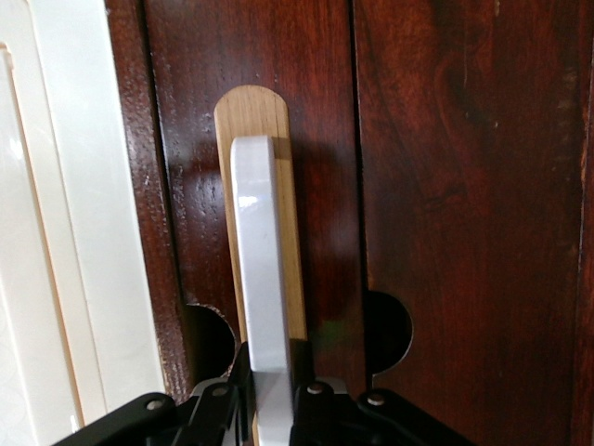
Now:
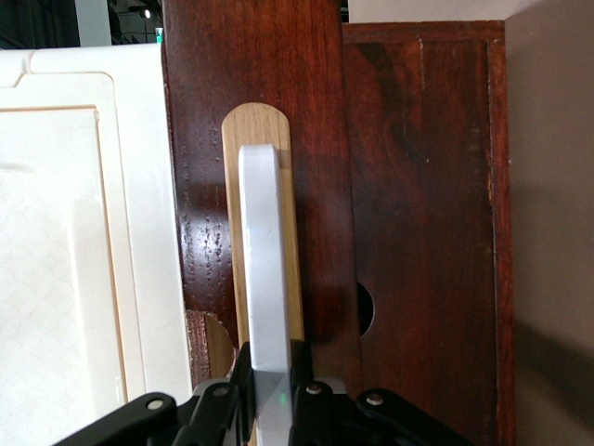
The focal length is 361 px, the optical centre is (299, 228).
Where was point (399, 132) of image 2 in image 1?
[457, 82]
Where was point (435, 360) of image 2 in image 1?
[491, 393]
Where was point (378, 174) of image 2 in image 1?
[424, 144]
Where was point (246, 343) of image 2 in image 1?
on the gripper
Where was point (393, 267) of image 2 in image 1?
[441, 274]
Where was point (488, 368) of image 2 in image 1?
[561, 403]
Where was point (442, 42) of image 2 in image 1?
out of view
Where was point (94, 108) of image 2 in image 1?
[4, 48]
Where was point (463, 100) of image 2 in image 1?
[556, 31]
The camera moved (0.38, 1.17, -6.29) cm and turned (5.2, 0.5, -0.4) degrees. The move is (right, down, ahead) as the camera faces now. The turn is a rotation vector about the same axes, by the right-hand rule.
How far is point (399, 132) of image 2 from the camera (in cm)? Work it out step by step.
In image 1: (457, 82)
Lens distortion: small
With the camera's turn undone = (457, 82) rotated by (-5.2, -0.5, 0.4) degrees = (449, 120)
Parallax in x = 449 - 399 = 50 px
Pixels from centre = 449 - 299 = 150 px
Depth = (focal length * move right - pixels from centre * move ahead) / parallax = (361 * 0.38 - 150 * (-6.29)) / 50 = (137.18 - (-943.5)) / 50 = 1080.68 / 50 = 21.6 cm
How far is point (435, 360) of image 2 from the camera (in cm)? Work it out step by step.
In image 1: (491, 393)
Lens distortion: small
With the camera's turn undone = (491, 393) rotated by (-5.2, -0.5, 0.4) degrees = (495, 435)
Parallax in y = 435 - 360 = 75 px
Pixels from centre = 435 - 228 = 207 px
Depth = (focal length * move down - pixels from centre * move ahead) / parallax = (361 * 1.17 - 207 * (-6.29)) / 75 = (422.37 - (-1302.03)) / 75 = 1724.4 / 75 = 23.0 cm
